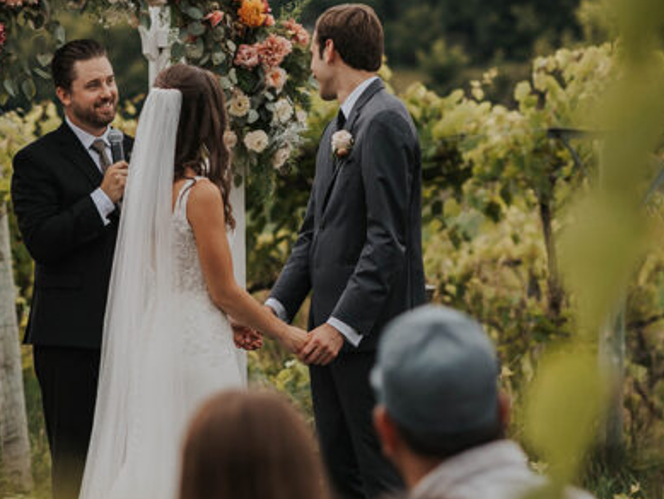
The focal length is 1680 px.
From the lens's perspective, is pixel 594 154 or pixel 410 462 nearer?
pixel 594 154

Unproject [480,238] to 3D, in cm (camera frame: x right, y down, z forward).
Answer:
(79, -6, 918)

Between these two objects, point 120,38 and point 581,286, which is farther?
point 120,38

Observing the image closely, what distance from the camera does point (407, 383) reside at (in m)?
2.50

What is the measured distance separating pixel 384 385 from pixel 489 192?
6513 mm

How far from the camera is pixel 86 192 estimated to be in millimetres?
5956

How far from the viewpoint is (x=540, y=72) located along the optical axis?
894cm

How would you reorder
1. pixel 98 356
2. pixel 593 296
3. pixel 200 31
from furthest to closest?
1. pixel 200 31
2. pixel 98 356
3. pixel 593 296

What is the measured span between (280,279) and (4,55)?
180 cm

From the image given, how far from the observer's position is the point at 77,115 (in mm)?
5966

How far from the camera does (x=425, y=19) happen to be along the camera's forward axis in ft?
92.6

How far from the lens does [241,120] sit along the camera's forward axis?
23.3 ft

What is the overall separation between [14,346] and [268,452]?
613 centimetres

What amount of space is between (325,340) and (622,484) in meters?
3.17

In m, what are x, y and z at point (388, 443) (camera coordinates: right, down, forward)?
(0.08, 0.29, 2.58)

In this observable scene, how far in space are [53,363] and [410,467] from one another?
11.4 ft

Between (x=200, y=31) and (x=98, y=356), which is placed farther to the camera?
(x=200, y=31)

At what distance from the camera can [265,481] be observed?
237 centimetres

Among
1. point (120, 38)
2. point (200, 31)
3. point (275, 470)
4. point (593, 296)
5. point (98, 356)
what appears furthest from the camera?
point (120, 38)

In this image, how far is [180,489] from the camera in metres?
2.46

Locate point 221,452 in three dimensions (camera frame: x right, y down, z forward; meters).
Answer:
(-0.16, 0.29, 2.39)

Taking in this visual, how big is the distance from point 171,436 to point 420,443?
9.60 ft

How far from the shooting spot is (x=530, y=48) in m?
27.4
